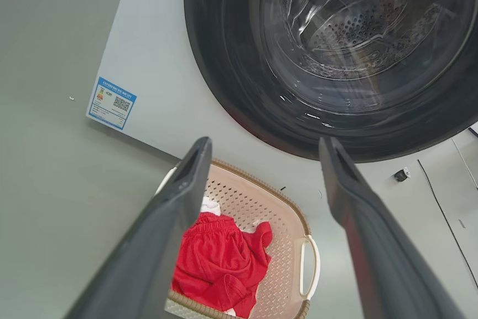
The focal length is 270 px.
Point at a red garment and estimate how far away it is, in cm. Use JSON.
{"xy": [216, 263], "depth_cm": 46.1}
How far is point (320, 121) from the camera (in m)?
0.463
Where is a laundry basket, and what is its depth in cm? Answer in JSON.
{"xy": [287, 235], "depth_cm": 54.1}
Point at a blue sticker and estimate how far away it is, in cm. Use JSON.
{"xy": [110, 103], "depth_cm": 50.1}
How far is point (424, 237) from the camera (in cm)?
115.9
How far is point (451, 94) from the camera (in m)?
0.412
